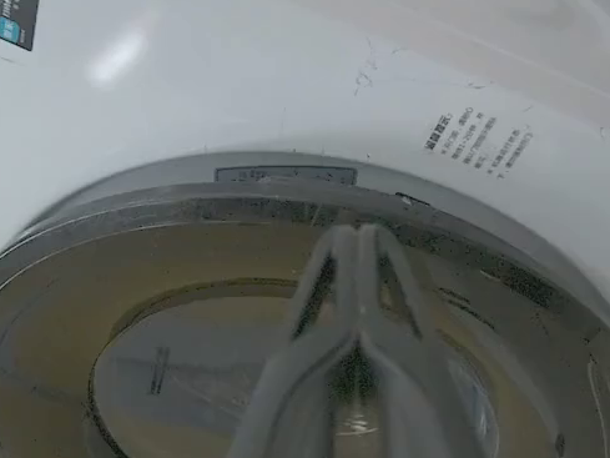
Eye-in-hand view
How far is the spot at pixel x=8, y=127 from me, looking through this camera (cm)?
33.7cm.
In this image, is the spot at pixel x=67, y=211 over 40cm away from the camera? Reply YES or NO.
NO.
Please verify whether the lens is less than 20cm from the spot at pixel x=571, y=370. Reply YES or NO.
NO.
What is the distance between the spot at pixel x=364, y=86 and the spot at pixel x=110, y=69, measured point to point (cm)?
12.4cm.
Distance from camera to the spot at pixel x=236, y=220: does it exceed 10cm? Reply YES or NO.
YES.
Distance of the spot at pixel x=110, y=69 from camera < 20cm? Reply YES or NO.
NO.
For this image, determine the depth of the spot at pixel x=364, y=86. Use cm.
28.6cm.
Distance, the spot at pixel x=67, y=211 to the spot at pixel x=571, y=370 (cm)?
28.7cm.
